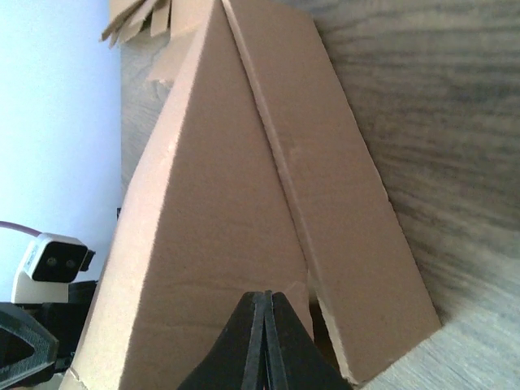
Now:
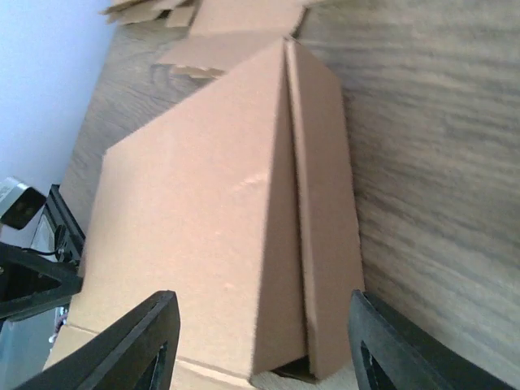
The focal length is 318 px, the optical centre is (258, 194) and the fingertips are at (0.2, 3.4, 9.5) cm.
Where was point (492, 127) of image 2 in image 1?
[514, 74]
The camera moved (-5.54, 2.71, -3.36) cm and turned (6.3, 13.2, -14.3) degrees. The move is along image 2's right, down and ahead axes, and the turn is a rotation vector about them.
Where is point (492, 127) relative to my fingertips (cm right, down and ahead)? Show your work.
Same point in image 1: (514, 74)
Lens distortion: small
Corrected for the turn = (514, 74) rotated by (-6.3, -13.2, 14.3) degrees = (420, 173)
Parallax in x = 420 - 492 = -72 px
Pixels from centre = 420 - 258 = 162 px
Depth = (focal length × move right - pixels from centre × move ahead) / parallax = (318 × (-5.54) - 162 × (-3.36)) / (-72) = (-1761.72 - (-544.32)) / (-72) = -1217.4 / (-72) = 16.9 cm
Right of the camera ≈ 12.6 cm
Down from the camera ≈ -3.6 cm
Offset = (right, down, depth) - fingertips = (12.6, -3.6, 16.9) - (0.2, 3.4, 9.5) = (12.4, -7.0, 7.4) cm
Between the fingers? no
